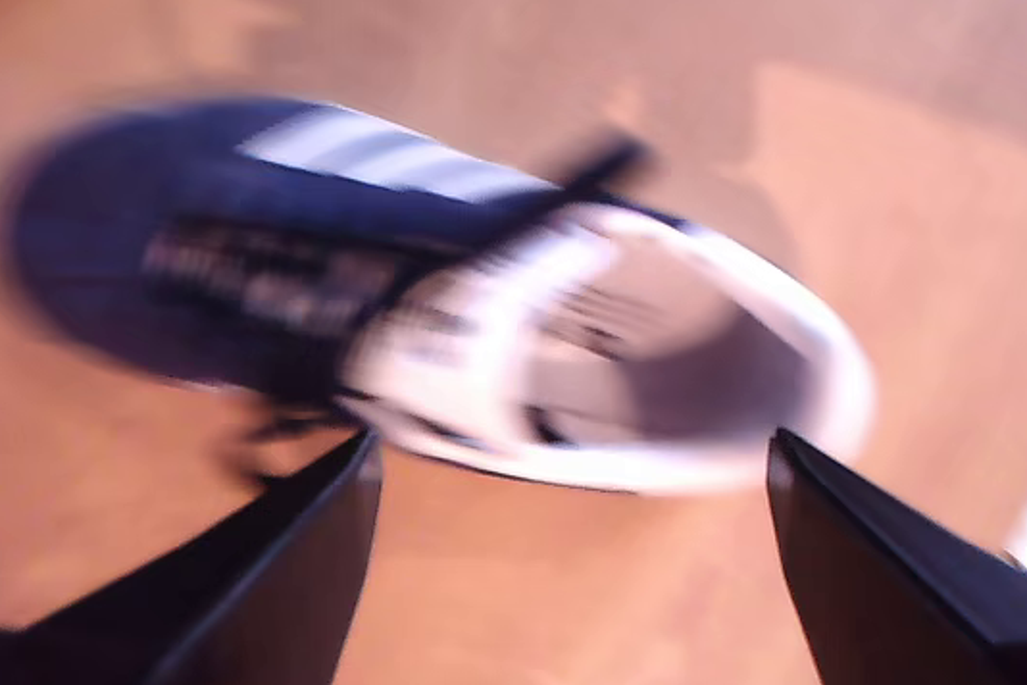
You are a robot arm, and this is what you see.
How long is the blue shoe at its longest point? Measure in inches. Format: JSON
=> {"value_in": 10.7}
